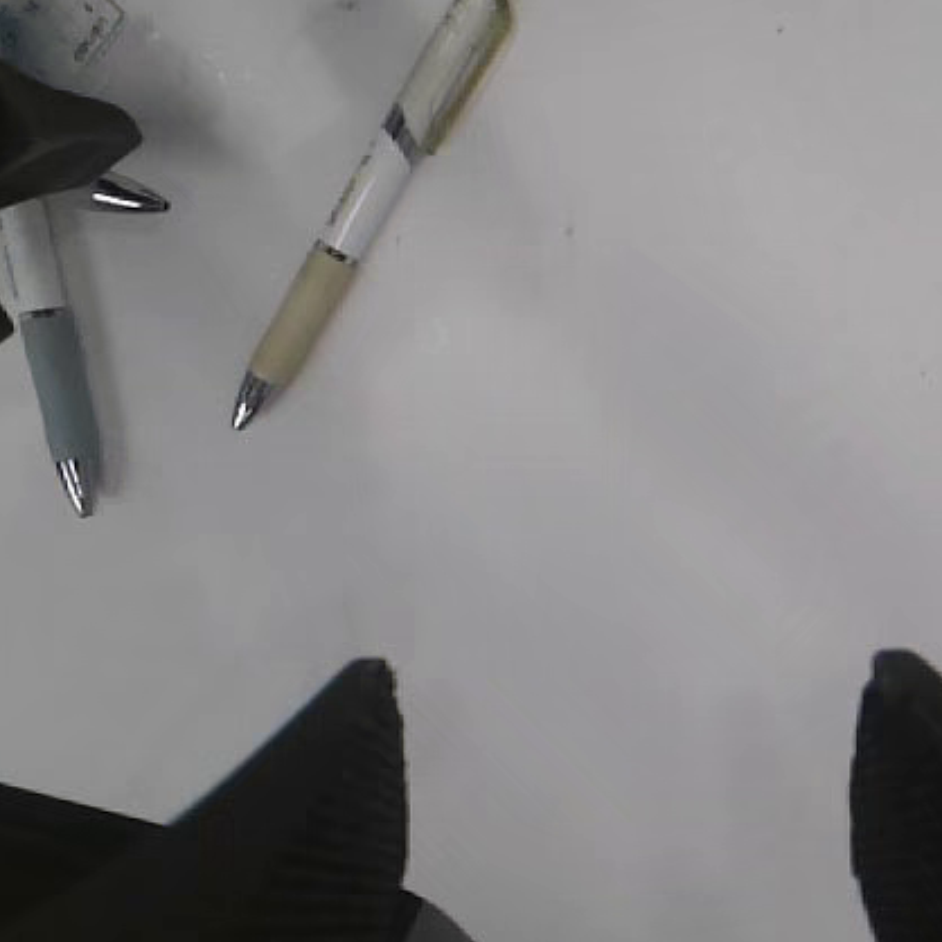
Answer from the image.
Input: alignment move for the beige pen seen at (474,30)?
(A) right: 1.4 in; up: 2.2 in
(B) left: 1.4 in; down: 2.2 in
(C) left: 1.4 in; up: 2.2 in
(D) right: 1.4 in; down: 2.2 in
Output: (C)
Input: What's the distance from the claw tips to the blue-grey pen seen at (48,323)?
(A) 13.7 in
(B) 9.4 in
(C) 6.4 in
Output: (B)
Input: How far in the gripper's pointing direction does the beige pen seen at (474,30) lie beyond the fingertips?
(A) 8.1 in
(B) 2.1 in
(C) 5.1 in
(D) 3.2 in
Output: (A)
